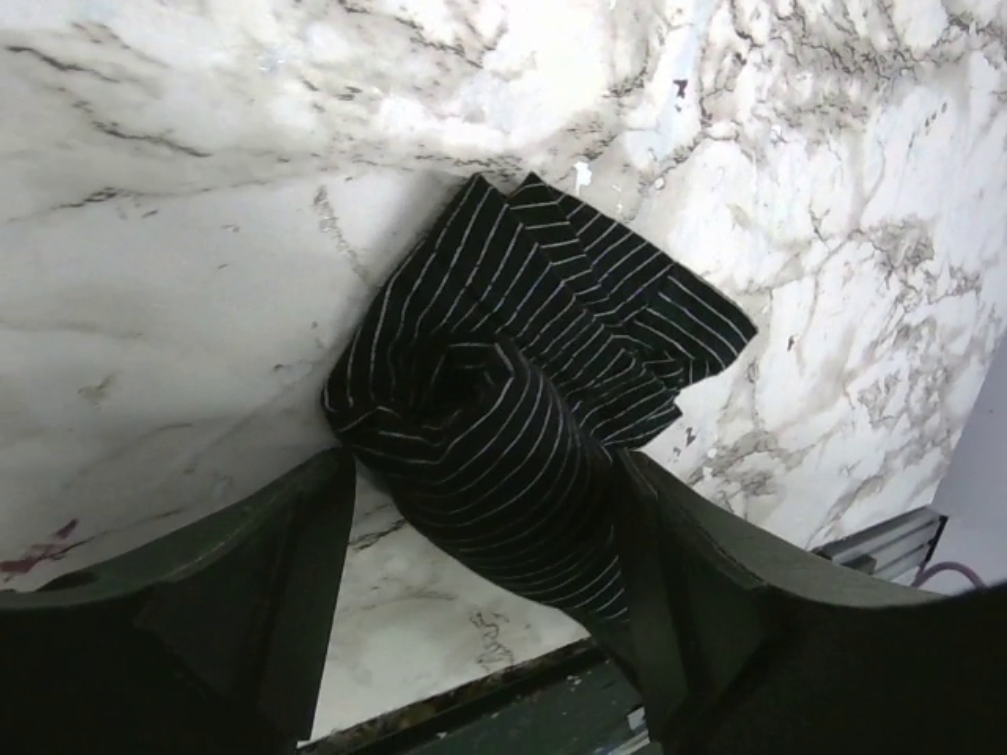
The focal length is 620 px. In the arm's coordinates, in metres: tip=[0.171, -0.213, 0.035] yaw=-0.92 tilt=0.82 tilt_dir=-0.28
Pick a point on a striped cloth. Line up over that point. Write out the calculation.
Striped cloth: pixel (477, 349)
Where the gripper would land: (480, 463)
Gap right in the image ≈ 0.006 m
Gap up in the image ≈ 0.024 m
Image right, in the arm's axes = (cos(yaw), sin(yaw)) = (cos(-0.92), sin(-0.92)) = (0.606, -0.796)
Image up, in the arm's axes = (-sin(yaw), cos(yaw)) = (0.796, 0.606)
Move = gap right * image right + gap up * image up = 0.006 * (0.606, -0.796) + 0.024 * (0.796, 0.606) = (0.023, 0.010) m
Target = tip + move = (0.171, -0.213) + (0.023, 0.010) = (0.194, -0.203) m
Length of the move = sqrt(0.023^2 + 0.010^2) = 0.025 m
Lined up to begin with (within 0.02 m)? 0.025 >= 0.02, so no
